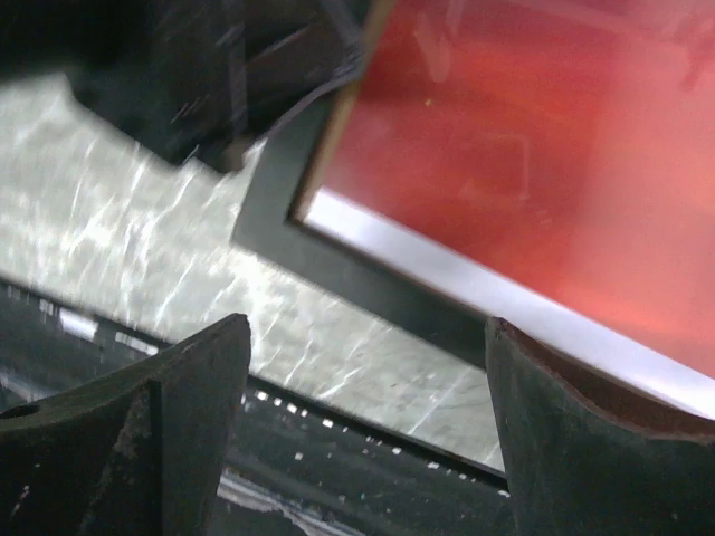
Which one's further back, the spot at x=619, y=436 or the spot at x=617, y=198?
The spot at x=617, y=198 lies farther out.

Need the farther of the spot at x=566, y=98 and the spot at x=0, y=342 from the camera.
That would be the spot at x=0, y=342.

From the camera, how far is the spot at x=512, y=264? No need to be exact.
Around 21 centimeters.

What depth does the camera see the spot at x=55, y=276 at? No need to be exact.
The camera is 32 centimeters from the spot at x=55, y=276.

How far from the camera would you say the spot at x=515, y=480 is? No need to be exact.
About 11 centimeters from the camera.

